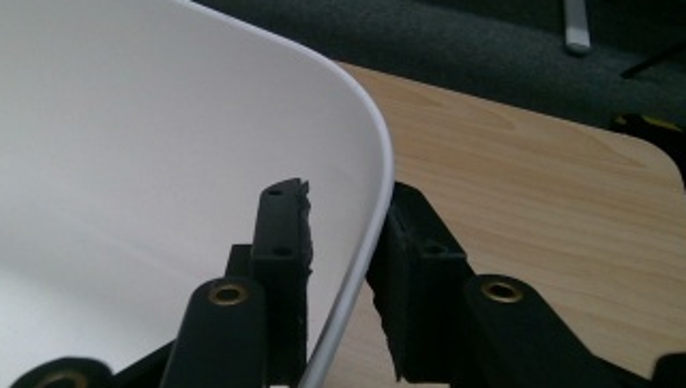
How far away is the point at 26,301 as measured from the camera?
0.198 metres

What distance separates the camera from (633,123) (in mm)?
1348

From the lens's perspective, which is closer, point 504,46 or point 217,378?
point 217,378

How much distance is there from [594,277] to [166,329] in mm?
227

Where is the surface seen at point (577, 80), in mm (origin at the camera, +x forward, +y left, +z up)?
(1452, -696, 341)

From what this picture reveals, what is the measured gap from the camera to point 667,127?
132.4 centimetres

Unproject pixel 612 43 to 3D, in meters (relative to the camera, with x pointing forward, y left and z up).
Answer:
(1.587, -0.870, 0.491)

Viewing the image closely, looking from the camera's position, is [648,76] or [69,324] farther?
[648,76]

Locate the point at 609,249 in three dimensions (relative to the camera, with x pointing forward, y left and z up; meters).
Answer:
(0.282, -0.152, -0.032)

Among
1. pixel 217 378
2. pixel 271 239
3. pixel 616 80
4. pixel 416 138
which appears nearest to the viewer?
pixel 217 378

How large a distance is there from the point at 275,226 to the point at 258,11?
148.3 cm

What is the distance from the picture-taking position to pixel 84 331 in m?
0.196

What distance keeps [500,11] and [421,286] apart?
5.703 ft

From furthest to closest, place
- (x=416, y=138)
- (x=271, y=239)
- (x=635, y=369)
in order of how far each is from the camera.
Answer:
(x=416, y=138) > (x=635, y=369) > (x=271, y=239)

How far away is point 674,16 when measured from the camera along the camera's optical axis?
1732mm

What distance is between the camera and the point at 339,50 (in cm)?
137.4

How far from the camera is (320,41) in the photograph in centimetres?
138.7

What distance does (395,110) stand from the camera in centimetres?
32.2

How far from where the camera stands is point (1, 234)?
20.9cm

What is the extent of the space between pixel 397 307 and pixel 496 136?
26.4 centimetres

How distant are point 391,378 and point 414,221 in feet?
0.507

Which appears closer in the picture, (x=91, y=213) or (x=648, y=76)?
(x=91, y=213)

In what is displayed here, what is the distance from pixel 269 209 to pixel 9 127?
180mm
